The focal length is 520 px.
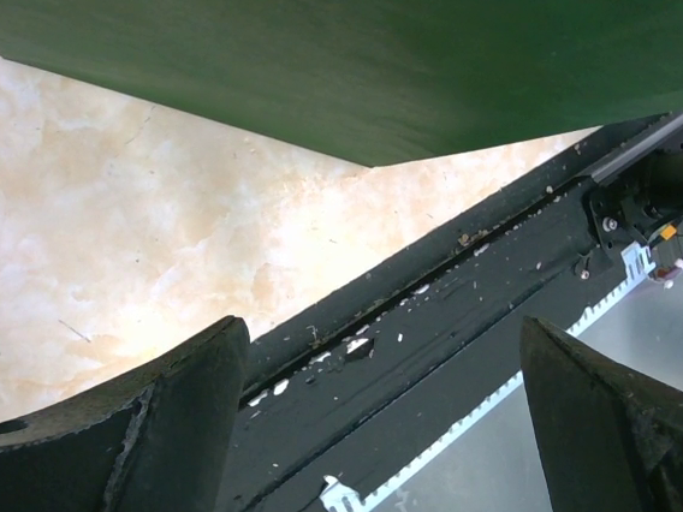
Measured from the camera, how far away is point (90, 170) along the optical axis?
290 millimetres

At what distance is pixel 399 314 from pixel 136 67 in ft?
0.773

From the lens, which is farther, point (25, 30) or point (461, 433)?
point (461, 433)

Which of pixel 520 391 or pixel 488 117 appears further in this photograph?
pixel 520 391

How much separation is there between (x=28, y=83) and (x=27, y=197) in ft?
0.189

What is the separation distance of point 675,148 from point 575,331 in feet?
0.709

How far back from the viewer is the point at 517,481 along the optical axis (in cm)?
44.5

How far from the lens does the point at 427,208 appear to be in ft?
1.273

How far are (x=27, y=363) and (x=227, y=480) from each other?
5.34 inches

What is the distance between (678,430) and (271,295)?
0.287 meters

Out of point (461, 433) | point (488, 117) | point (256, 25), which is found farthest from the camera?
point (461, 433)

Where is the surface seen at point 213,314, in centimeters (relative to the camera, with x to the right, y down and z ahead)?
(-7.8, 3.6, 32.5)

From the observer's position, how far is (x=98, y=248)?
11.60 inches

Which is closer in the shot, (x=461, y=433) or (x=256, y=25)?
(x=256, y=25)

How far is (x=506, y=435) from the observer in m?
0.435

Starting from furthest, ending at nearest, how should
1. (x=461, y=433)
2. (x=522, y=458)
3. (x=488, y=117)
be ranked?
(x=522, y=458) → (x=461, y=433) → (x=488, y=117)

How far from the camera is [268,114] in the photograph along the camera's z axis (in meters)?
0.273

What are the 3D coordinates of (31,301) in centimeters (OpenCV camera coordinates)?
(-16.1, 2.4, 28.3)

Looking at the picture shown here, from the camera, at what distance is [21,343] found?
0.928ft

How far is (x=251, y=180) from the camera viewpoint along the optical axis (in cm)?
32.9

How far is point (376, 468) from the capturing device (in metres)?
0.380

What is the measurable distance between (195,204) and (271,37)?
0.544 ft

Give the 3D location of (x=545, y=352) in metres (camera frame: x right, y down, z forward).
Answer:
(0.050, 0.024, 0.123)
